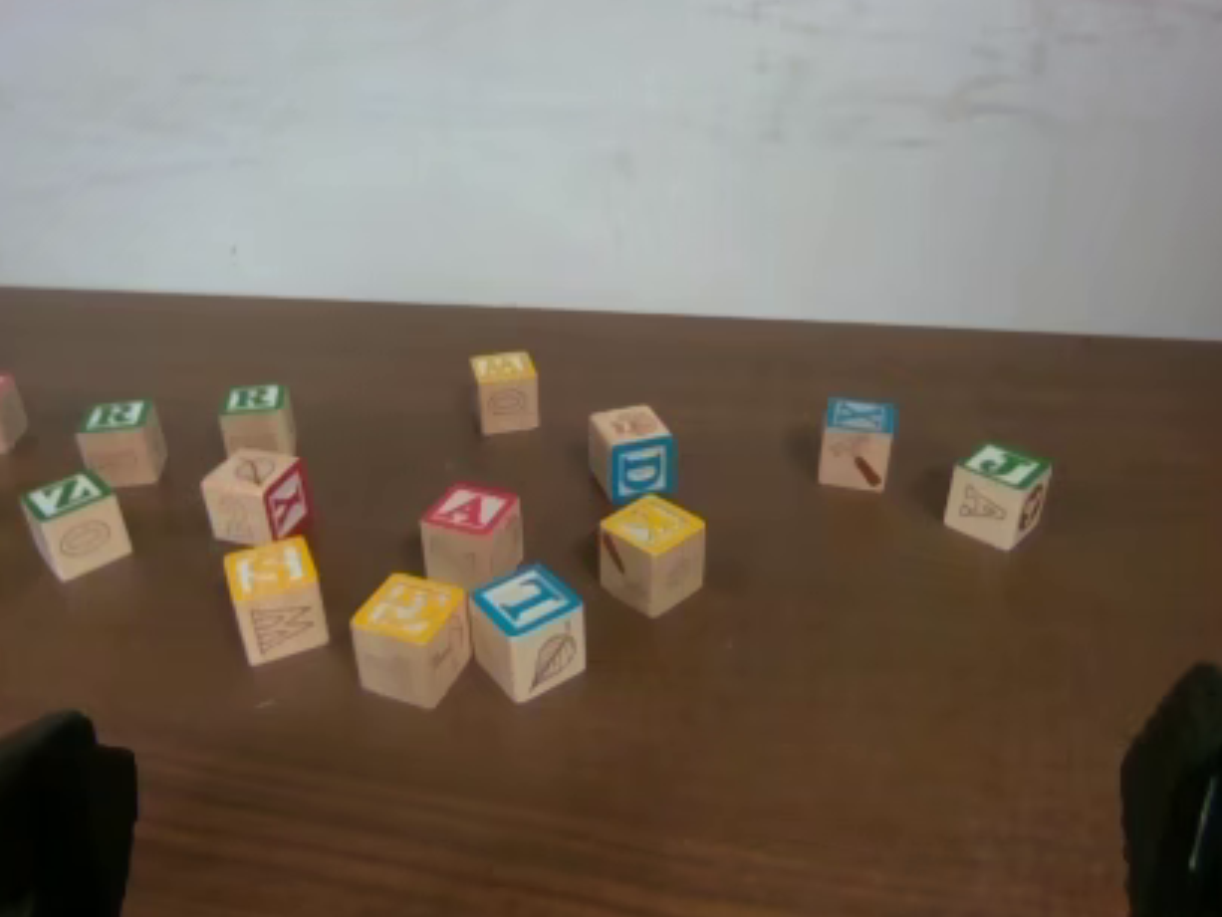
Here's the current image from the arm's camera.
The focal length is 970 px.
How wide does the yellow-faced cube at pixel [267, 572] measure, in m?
That'd be about 0.029 m.

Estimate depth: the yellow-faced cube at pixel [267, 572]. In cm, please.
Close to 35.9 cm.

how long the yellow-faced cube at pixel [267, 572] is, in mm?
Looks like 41 mm.

